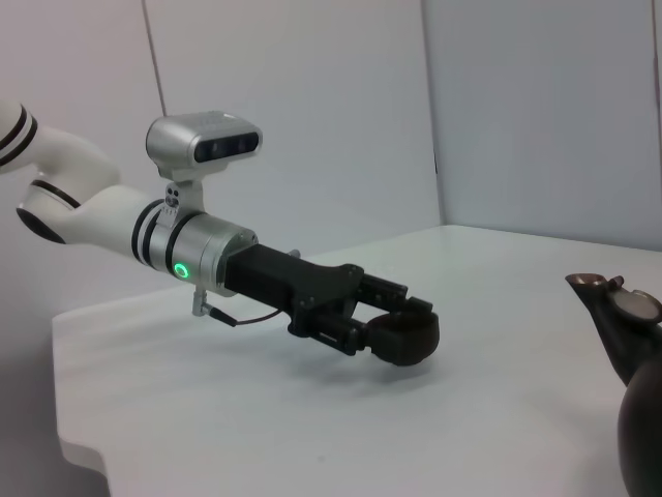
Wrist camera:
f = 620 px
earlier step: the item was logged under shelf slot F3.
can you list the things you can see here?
robot arm, camera, black gripper, dark rounded object, white table, pale wall panels
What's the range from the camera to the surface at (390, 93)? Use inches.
The depth is 37.2 inches.
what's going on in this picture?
a white robot arm with a camera mounted on it is holding a dark rounded object in its black gripper over a white table.
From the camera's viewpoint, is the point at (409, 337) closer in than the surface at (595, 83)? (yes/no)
Yes.
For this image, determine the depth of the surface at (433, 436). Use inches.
That's 14.2 inches.
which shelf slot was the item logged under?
slot F3
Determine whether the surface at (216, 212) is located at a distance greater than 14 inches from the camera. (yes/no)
Yes.
